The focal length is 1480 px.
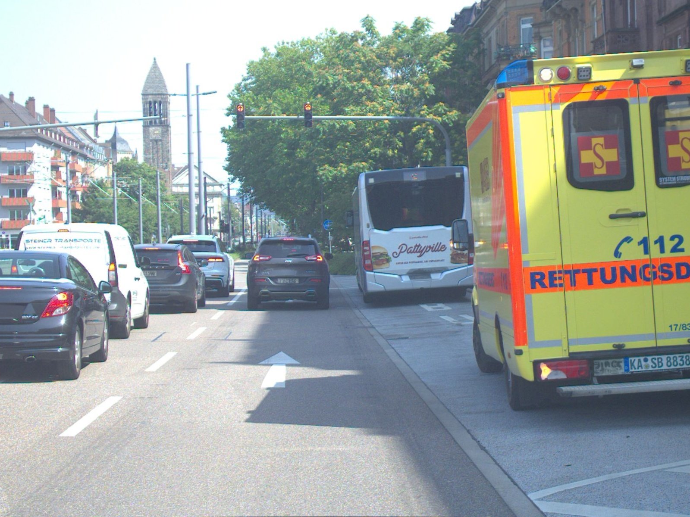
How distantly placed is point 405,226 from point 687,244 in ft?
70.6

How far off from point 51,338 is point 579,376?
21.1ft

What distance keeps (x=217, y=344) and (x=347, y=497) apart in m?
13.2

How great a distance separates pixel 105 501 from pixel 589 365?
13.9 feet

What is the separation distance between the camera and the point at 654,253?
10.8 metres

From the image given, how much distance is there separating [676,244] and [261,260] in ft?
72.1

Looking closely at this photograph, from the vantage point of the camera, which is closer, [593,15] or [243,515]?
[243,515]

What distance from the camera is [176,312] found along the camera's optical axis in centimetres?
3099

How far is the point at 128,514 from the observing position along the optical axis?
8.00 metres

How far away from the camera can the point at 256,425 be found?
1188 cm

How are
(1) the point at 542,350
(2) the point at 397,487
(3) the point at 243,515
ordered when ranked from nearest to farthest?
(3) the point at 243,515
(2) the point at 397,487
(1) the point at 542,350

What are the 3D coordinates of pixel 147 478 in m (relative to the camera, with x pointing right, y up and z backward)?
(-1.24, -1.37, -9.24)

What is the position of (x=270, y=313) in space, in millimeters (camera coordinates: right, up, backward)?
(-1539, -1129, -30459)

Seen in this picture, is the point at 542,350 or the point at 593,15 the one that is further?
the point at 593,15

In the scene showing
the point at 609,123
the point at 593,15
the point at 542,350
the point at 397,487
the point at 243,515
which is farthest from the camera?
the point at 593,15

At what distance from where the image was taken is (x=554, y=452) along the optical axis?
34.6ft

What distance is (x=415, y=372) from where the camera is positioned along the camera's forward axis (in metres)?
17.0

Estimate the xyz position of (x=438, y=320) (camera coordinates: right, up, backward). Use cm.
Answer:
(170, -111, -2688)

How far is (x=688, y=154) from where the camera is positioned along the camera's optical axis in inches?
436

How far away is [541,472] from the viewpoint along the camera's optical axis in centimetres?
937

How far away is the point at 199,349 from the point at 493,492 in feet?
40.4

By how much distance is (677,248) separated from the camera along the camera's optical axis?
1101 centimetres

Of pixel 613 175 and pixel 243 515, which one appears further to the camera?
pixel 613 175
